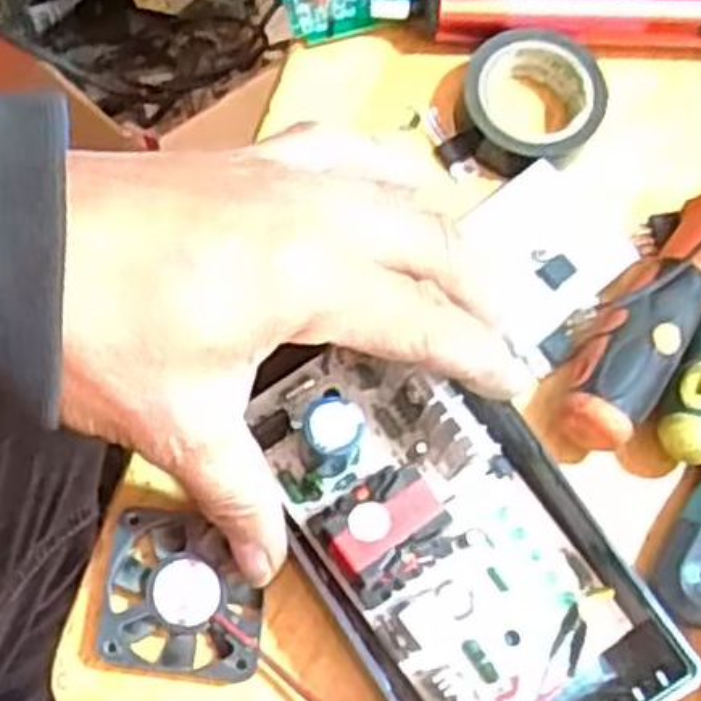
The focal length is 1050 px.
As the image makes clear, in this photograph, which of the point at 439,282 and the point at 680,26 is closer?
the point at 439,282

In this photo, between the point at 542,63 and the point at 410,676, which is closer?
the point at 410,676

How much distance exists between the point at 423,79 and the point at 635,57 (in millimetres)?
78

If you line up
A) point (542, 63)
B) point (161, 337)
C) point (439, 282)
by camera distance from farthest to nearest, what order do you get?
1. point (542, 63)
2. point (439, 282)
3. point (161, 337)

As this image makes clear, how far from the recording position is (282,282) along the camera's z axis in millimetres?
263

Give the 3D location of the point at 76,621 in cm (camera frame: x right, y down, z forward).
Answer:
(-8.7, 8.6, 31.8)

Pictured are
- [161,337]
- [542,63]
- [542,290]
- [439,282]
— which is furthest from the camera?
[542,63]

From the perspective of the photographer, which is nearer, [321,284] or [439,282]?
[321,284]

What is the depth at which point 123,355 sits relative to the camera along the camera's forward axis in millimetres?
254

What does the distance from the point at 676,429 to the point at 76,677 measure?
0.204m

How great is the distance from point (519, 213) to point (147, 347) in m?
0.158

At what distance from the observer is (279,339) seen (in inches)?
10.60

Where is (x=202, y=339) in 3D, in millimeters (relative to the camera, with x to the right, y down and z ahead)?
(-37, -3, 260)

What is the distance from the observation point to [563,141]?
380mm

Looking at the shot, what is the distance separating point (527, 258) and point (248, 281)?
0.427ft

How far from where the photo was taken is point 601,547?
0.328 meters

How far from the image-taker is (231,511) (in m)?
0.293

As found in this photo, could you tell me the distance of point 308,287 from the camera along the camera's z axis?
0.874 ft

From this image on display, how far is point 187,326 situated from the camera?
257 mm

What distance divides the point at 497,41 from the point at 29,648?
37.7 cm

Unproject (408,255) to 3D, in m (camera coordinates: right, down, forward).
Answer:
(0.015, -0.026, 0.297)

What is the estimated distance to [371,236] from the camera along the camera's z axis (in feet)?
0.954

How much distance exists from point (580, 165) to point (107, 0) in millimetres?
646
